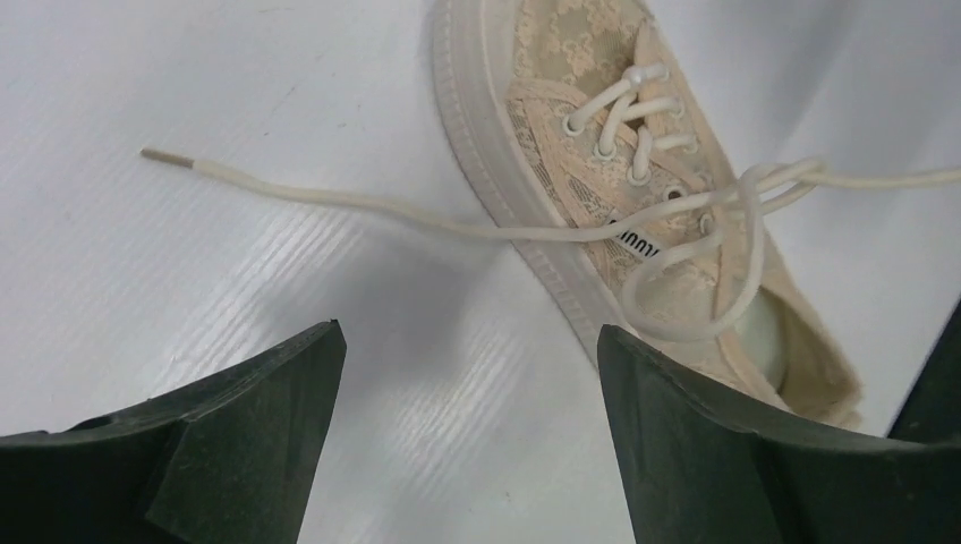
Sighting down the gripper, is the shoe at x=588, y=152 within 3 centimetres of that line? No.
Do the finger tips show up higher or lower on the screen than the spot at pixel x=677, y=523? Higher.
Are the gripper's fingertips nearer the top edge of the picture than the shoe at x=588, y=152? No.
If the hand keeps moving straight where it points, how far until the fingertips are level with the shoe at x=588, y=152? Around 7.7 centimetres.
